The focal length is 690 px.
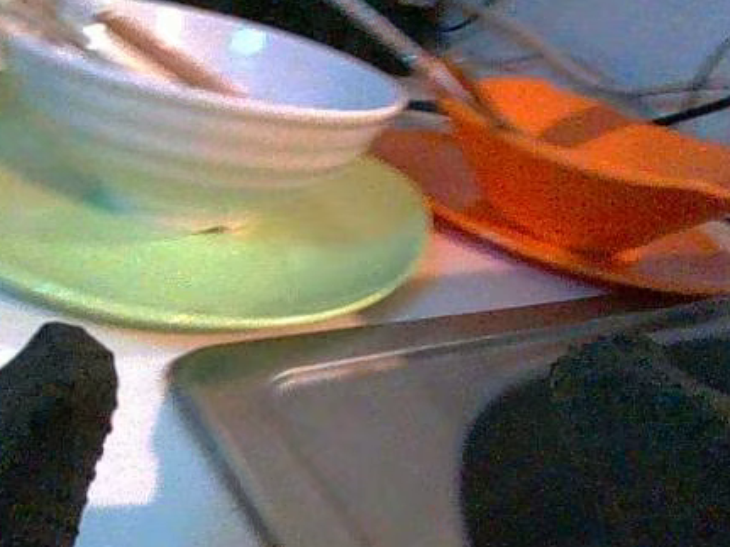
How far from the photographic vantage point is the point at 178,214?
241mm

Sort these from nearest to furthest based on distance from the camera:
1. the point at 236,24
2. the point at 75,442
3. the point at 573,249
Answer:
the point at 75,442
the point at 236,24
the point at 573,249

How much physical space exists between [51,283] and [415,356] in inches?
4.75

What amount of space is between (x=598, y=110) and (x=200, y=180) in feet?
1.056

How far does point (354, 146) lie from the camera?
238 millimetres

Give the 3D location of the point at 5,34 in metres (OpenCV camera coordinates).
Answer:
(-0.108, -0.072, 0.199)

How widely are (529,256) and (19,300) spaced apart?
244 mm

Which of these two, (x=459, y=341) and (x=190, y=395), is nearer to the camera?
(x=190, y=395)

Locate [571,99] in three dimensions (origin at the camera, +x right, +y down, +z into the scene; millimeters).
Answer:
(133, -113, 464)

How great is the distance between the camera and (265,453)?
0.172m

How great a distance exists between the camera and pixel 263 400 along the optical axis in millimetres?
190

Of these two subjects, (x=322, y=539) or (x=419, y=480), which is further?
(x=419, y=480)

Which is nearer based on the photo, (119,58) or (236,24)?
(119,58)

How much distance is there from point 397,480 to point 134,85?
132 mm

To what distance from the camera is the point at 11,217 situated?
22.8cm

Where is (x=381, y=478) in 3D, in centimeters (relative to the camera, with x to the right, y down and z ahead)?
(0.4, 5.4, 17.8)

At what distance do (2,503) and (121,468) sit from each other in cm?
9.8

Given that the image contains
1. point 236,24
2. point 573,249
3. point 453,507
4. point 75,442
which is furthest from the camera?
point 573,249

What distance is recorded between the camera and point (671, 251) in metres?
0.393

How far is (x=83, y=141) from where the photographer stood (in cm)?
21.7

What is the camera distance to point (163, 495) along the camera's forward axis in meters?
0.152

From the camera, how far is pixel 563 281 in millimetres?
337

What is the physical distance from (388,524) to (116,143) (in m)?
0.141
